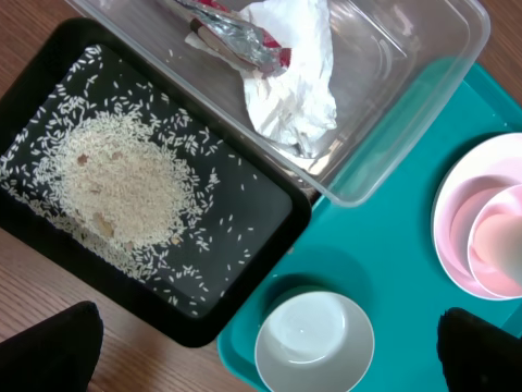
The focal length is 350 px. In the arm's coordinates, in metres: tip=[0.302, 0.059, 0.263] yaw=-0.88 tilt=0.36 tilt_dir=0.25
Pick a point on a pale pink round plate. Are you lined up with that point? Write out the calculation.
Pale pink round plate: at (518, 158)
Spot straight below the gripper: (228, 196)
Error right in the image ≈ 0.318 m
Error up in the image ≈ 0.041 m
Image right, in the arm's axes = (cos(yaw), sin(yaw)) = (cos(-0.88), sin(-0.88)) = (0.637, -0.771)
Image up, in the arm's axes = (-sin(yaw), cos(yaw)) = (0.771, 0.637)
Move = error right · image right + error up · image up = 0.318 · (0.637, -0.771) + 0.041 · (0.771, 0.637) = (0.234, -0.219) m
Goal = tip + move = (0.302, 0.059) + (0.234, -0.219) = (0.536, -0.160) m
Length of the move = √(0.234² + (-0.219)²) = 0.320 m
Lined up (within 0.02 m)? 0.320 ≥ 0.02, so no
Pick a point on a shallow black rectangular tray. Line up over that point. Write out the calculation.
Shallow black rectangular tray: at (81, 33)
Spot straight below the gripper: (228, 196)
Error right in the image ≈ -0.131 m
Error up in the image ≈ 0.150 m
Image right, in the arm's axes = (cos(yaw), sin(yaw)) = (cos(-0.88), sin(-0.88)) = (0.637, -0.771)
Image up, in the arm's axes = (-sin(yaw), cos(yaw)) = (0.771, 0.637)
Move = error right · image right + error up · image up = -0.131 · (0.637, -0.771) + 0.150 · (0.771, 0.637) = (0.032, 0.197) m
Goal = tip + move = (0.302, 0.059) + (0.032, 0.197) = (0.334, 0.256) m
Length of the move = √(0.032² + 0.197²) = 0.200 m
Lined up to begin with (within 0.02 m)? 0.200 ≥ 0.02, so no
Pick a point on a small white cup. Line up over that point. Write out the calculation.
Small white cup: at (315, 339)
Spot straight below the gripper: (228, 196)
Error right in the image ≈ 0.095 m
Error up in the image ≈ -0.159 m
Image right, in the arm's axes = (cos(yaw), sin(yaw)) = (cos(-0.88), sin(-0.88)) = (0.637, -0.771)
Image up, in the arm's axes = (-sin(yaw), cos(yaw)) = (0.771, 0.637)
Move = error right · image right + error up · image up = 0.095 · (0.637, -0.771) + (-0.159) · (0.771, 0.637) = (-0.062, -0.175) m
Goal = tip + move = (0.302, 0.059) + (-0.062, -0.175) = (0.240, -0.116) m
Length of the move = √((-0.062)² + (-0.175)²) = 0.186 m
Lined up to begin with (within 0.02 m)? 0.186 ≥ 0.02, so no
